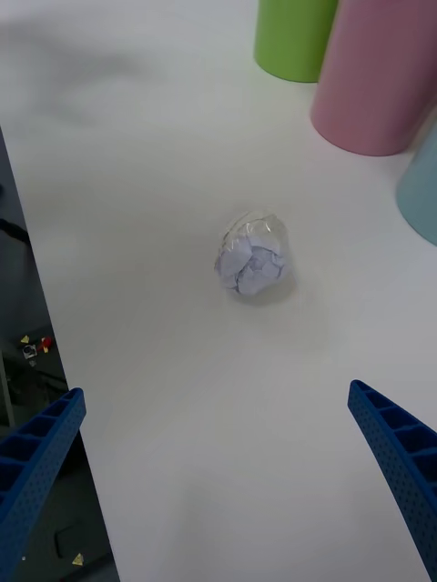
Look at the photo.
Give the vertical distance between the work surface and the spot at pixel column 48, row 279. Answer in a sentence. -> Its height is 0 mm.
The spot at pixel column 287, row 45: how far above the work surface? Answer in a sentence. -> Its height is 48 mm.
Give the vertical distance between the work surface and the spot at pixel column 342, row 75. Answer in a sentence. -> It's 83 mm up.
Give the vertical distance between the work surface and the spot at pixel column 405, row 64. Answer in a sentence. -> Its height is 117 mm.
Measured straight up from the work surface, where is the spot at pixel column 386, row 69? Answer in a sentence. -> Its height is 108 mm.
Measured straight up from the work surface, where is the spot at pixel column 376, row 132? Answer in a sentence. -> It's 36 mm up.
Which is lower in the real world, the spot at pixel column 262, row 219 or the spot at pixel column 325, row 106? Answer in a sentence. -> It's the spot at pixel column 325, row 106.
